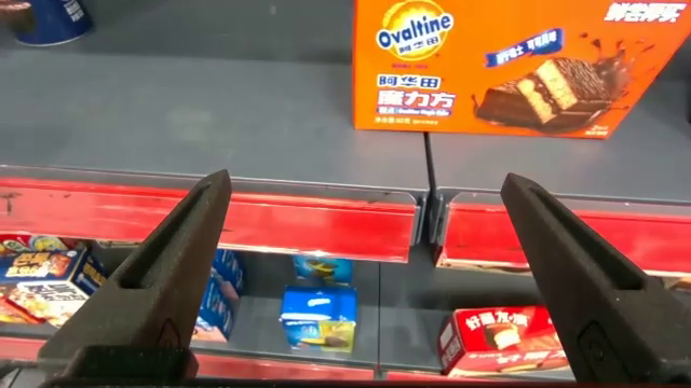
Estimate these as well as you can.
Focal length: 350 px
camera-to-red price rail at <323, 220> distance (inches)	9.2
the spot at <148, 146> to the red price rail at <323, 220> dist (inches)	5.4
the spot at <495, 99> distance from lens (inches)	9.6
